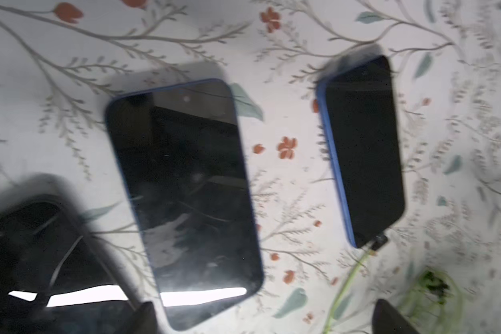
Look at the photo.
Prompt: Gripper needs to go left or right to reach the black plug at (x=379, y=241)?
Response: right

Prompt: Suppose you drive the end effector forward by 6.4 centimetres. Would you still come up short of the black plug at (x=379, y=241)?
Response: yes

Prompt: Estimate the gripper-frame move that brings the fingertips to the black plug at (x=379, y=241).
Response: 11.2 centimetres right, 9.1 centimetres down and 13.4 centimetres forward

